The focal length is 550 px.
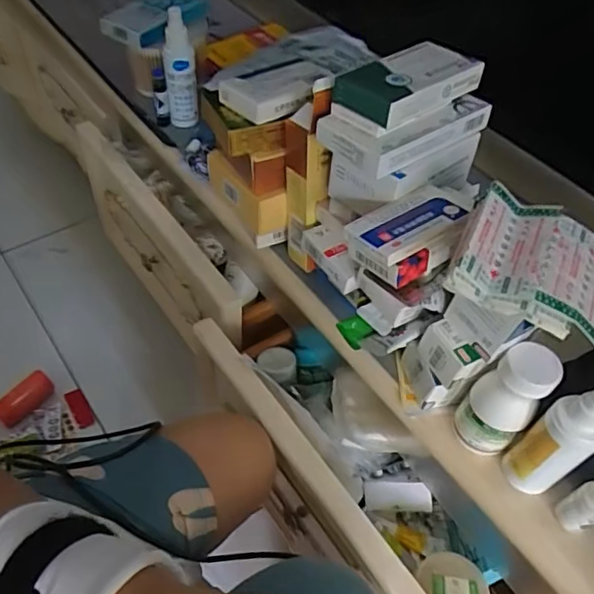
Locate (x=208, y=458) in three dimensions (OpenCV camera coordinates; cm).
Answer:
(-7.5, 13.7, 44.9)

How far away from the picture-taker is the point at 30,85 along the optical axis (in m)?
1.16

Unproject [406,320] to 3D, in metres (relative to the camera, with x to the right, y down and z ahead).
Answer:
(0.090, 0.020, 0.465)

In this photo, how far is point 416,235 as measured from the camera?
0.42m

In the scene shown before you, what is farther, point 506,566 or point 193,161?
point 193,161

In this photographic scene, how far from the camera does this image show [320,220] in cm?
55.1

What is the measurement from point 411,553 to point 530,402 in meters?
0.22

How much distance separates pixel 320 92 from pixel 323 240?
132 millimetres

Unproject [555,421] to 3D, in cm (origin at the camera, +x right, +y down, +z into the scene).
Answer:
(18.3, 9.0, 40.2)

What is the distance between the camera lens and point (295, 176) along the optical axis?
0.54 metres

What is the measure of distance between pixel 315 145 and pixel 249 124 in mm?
73

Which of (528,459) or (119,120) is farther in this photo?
(119,120)

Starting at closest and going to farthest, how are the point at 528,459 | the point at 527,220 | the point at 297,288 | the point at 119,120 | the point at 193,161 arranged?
the point at 527,220 < the point at 528,459 < the point at 297,288 < the point at 193,161 < the point at 119,120

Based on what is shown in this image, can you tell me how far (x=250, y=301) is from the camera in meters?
0.72

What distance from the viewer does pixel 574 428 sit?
0.39 meters

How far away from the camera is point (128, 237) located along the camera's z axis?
85.8 cm

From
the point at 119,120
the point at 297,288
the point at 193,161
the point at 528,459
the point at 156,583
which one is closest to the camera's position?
the point at 156,583

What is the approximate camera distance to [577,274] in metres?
0.36

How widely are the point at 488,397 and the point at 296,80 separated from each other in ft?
1.12

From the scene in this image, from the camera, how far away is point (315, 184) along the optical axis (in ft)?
1.72

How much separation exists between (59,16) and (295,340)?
79.5 centimetres

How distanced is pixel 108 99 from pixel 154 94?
110 mm

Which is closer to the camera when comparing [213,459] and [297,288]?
[213,459]
